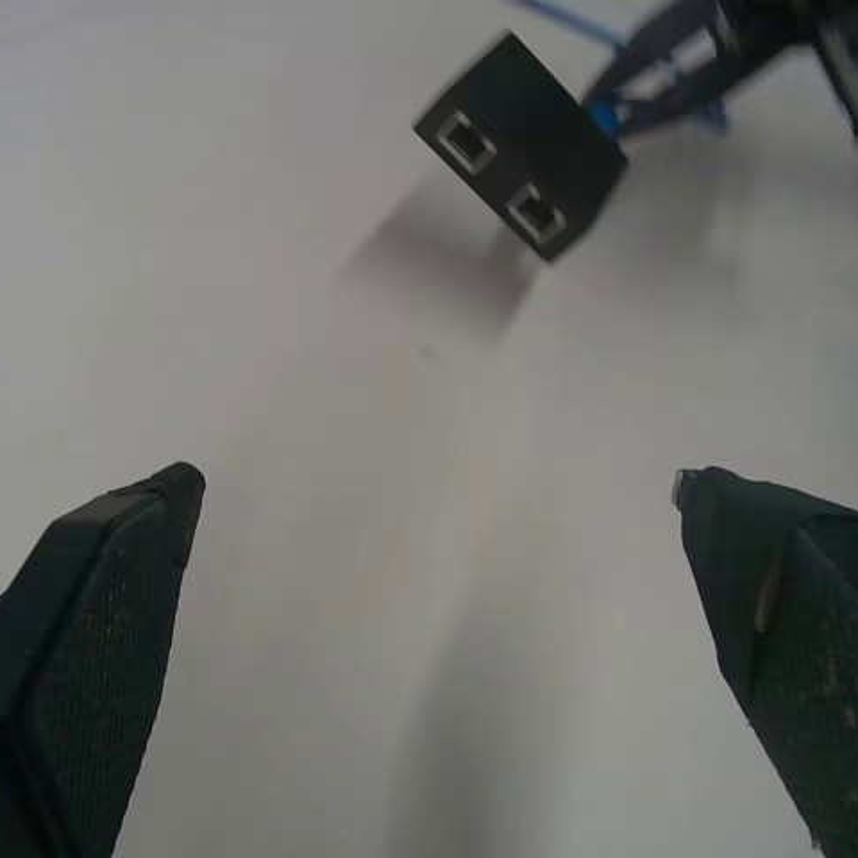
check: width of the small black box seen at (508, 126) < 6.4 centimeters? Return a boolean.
True
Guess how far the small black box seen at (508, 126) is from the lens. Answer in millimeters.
213 millimeters
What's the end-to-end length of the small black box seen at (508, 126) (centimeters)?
6.0 centimeters
